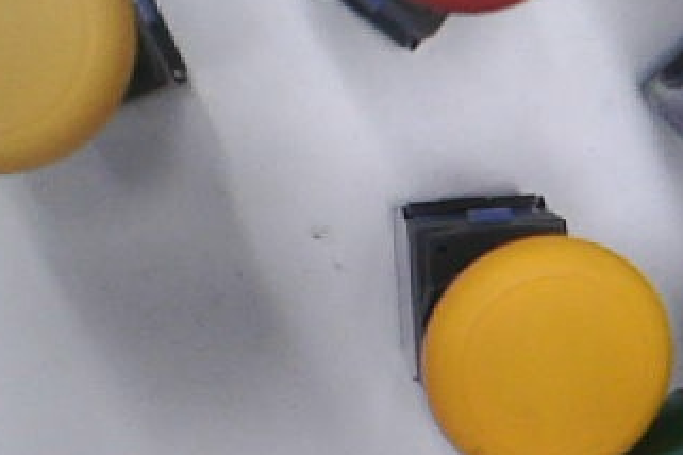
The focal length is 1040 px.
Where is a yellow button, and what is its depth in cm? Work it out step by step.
Location: (545, 366)
Edge pixels: (422, 359), (671, 359)
Size in pixels = 671 − 422 = 249 px
Actual size ≈ 3.8 cm
Distance = focal length × actual size ÷ size in pixels = 1040 × 3.8 ÷ 249 = 15.9 cm
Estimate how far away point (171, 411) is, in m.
0.22
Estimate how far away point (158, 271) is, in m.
0.21
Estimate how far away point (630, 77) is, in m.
0.23
